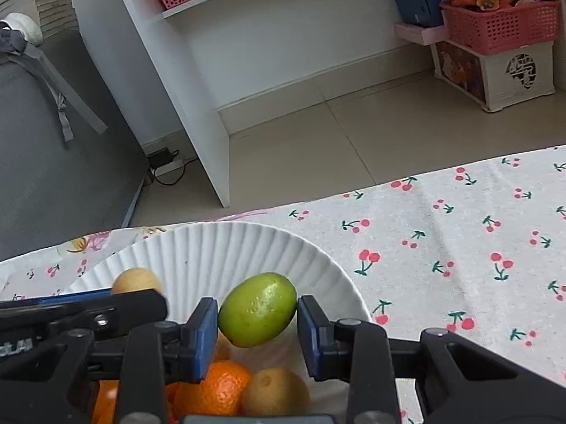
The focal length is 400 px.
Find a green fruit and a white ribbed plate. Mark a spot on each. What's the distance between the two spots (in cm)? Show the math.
Green fruit: at (258, 308), depth ≈ 13.6 cm
White ribbed plate: at (199, 260), depth ≈ 22.3 cm
Difference across the image ≈ 3.4 cm
Depth difference = 22.3 - 13.6 = 8.7 cm
Total distance = √(difference across the image² + depth difference²) = √(3.4² + 8.7²) = 9.3 cm
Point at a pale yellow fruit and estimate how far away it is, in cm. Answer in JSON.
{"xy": [276, 390], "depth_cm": 12.8}
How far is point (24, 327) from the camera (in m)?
0.100
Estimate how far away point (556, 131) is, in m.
0.699
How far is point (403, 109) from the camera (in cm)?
100.1
